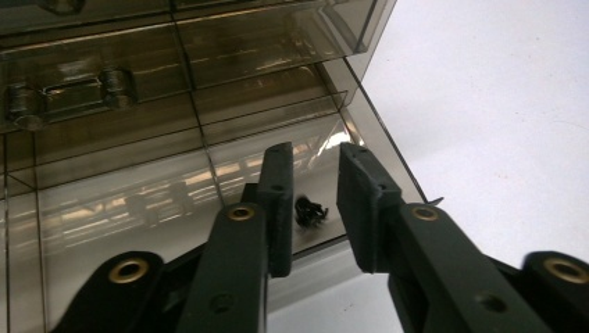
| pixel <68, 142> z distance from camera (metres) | 0.139 |
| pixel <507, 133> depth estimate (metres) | 0.177 |
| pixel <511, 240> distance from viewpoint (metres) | 0.146 |
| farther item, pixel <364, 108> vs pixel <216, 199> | pixel <364, 108> |
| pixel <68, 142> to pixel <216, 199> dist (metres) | 0.074 |
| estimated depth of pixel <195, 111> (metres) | 0.156 |
